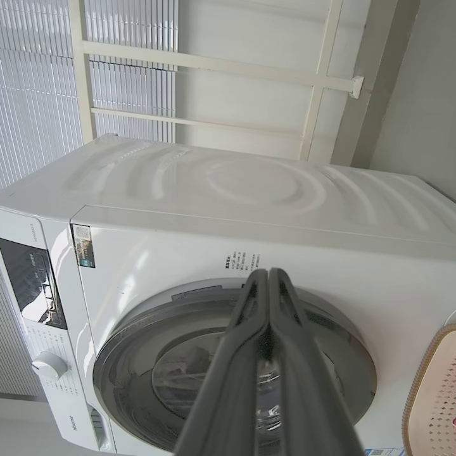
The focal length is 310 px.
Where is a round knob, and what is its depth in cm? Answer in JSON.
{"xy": [49, 366], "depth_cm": 51.6}
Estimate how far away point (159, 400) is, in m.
0.576
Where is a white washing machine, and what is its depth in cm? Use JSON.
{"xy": [136, 230], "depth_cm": 40.1}
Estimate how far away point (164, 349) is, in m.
0.495
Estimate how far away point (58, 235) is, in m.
0.404
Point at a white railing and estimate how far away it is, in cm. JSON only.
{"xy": [316, 80], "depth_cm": 111.6}
